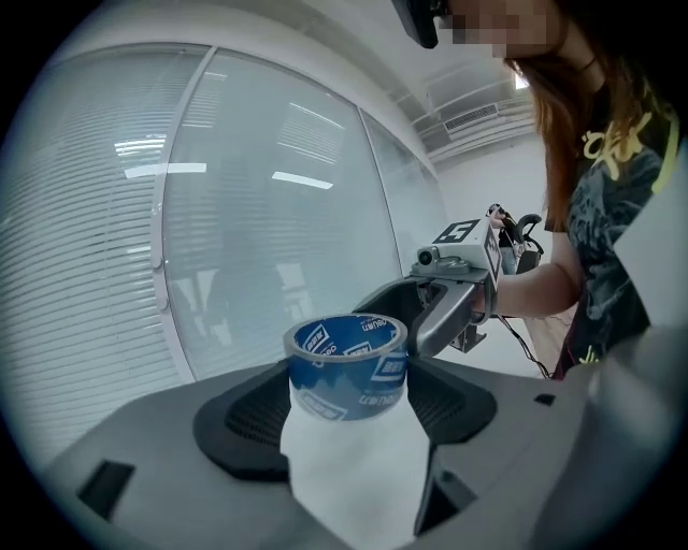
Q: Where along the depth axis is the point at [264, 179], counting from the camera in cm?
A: 45.9 cm.
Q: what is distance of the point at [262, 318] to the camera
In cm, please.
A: 43.3 cm.
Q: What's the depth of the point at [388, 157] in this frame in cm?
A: 107.4 cm.
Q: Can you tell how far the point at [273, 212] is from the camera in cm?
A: 47.8 cm.
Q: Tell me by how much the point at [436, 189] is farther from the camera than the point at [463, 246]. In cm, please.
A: 187.2 cm.
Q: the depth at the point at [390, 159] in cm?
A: 109.1 cm.
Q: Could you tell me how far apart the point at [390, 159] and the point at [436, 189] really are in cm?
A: 140.0 cm.
